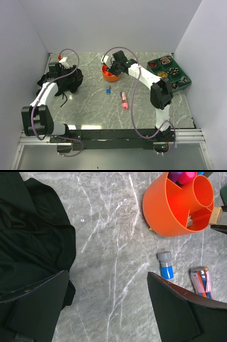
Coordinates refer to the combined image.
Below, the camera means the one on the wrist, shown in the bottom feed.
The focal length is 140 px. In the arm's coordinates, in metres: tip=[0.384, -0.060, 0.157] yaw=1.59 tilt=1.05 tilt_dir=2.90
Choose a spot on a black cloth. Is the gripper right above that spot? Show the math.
Black cloth: at (32, 232)
Going straight down, the gripper lands at: (81, 273)
Gap right in the picture ~ -0.089 m
Gap up in the picture ~ 0.067 m
Picture right, in the arm's axes = (cos(yaw), sin(yaw)) = (cos(1.59), sin(1.59)) = (-0.019, 1.000)
Picture up, in the arm's axes = (-sin(yaw), cos(yaw)) = (-1.000, -0.019)
Move = gap right * picture right + gap up * picture up = -0.089 * (-0.019, 1.000) + 0.067 * (-1.000, -0.019) = (-0.065, -0.090) m
Target = tip + move = (0.384, -0.060) + (-0.065, -0.090) = (0.319, -0.150) m
Distance to move = sqrt((-0.065)**2 + (-0.090)**2) = 0.111 m
Lined up (within 0.02 m)? 0.111 >= 0.02, so no
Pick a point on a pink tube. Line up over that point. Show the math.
Pink tube: at (202, 282)
Going straight down, the gripper lands at: (81, 273)
Gap right in the picture ~ 0.318 m
Gap up in the picture ~ -0.021 m
Picture right, in the arm's axes = (cos(yaw), sin(yaw)) = (cos(1.59), sin(1.59)) = (-0.019, 1.000)
Picture up, in the arm's axes = (-sin(yaw), cos(yaw)) = (-1.000, -0.019)
Move = gap right * picture right + gap up * picture up = 0.318 * (-0.019, 1.000) + (-0.021) * (-1.000, -0.019) = (0.015, 0.318) m
Target = tip + move = (0.384, -0.060) + (0.015, 0.318) = (0.399, 0.258) m
Distance to move = sqrt(0.015**2 + 0.318**2) = 0.318 m
Already lined up (within 0.02 m)? 0.318 >= 0.02, so no
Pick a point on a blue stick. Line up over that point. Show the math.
Blue stick: at (165, 265)
Going straight down, the gripper lands at: (81, 273)
Gap right in the picture ~ 0.201 m
Gap up in the picture ~ 0.022 m
Picture right, in the arm's axes = (cos(yaw), sin(yaw)) = (cos(1.59), sin(1.59)) = (-0.019, 1.000)
Picture up, in the arm's axes = (-sin(yaw), cos(yaw)) = (-1.000, -0.019)
Move = gap right * picture right + gap up * picture up = 0.201 * (-0.019, 1.000) + 0.022 * (-1.000, -0.019) = (-0.026, 0.201) m
Target = tip + move = (0.384, -0.060) + (-0.026, 0.201) = (0.358, 0.141) m
Distance to move = sqrt((-0.026)**2 + 0.201**2) = 0.203 m
Already lined up (within 0.02 m)? 0.203 >= 0.02, so no
